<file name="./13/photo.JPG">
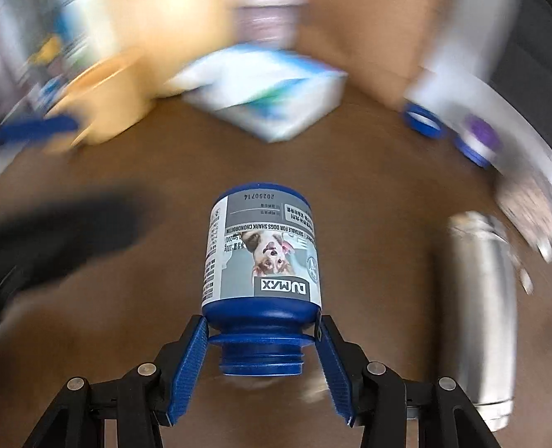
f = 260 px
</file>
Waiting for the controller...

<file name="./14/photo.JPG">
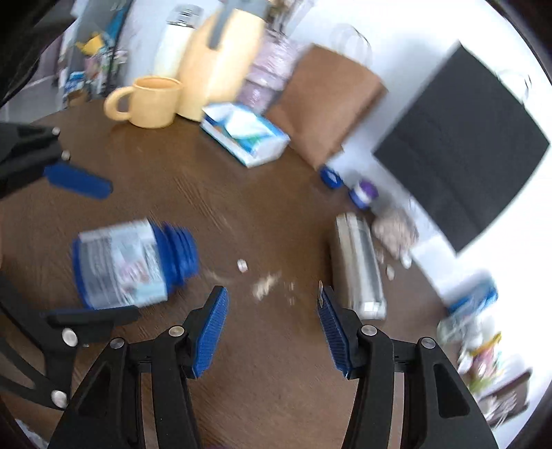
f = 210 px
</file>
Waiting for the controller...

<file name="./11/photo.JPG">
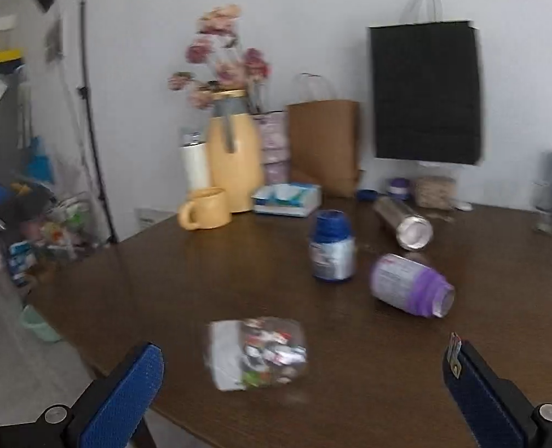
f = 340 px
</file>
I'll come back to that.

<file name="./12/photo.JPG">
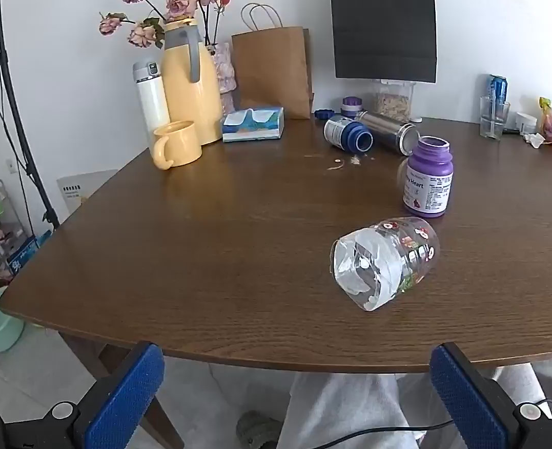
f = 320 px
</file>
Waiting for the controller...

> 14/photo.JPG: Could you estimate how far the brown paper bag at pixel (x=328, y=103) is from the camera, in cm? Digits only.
37.5
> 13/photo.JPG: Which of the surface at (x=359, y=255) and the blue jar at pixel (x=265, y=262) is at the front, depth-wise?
blue jar at pixel (x=265, y=262)
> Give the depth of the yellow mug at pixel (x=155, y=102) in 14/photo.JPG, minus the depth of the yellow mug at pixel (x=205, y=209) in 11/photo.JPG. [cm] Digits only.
-49.4
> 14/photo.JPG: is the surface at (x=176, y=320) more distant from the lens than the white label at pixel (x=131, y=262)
Yep
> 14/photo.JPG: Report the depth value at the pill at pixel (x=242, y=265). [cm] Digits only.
21.6
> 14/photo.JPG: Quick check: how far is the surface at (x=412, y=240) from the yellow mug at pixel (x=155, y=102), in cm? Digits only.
52.7
